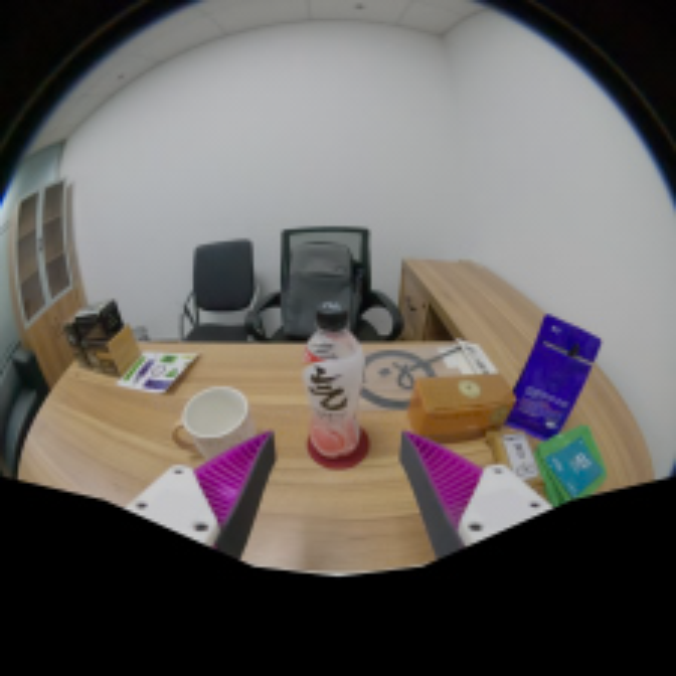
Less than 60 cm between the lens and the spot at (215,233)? No
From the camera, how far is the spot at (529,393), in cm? 33.1 cm
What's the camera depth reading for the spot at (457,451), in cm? 33.6 cm
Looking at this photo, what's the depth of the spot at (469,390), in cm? 33.7 cm
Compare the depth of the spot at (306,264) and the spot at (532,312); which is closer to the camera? The spot at (532,312)
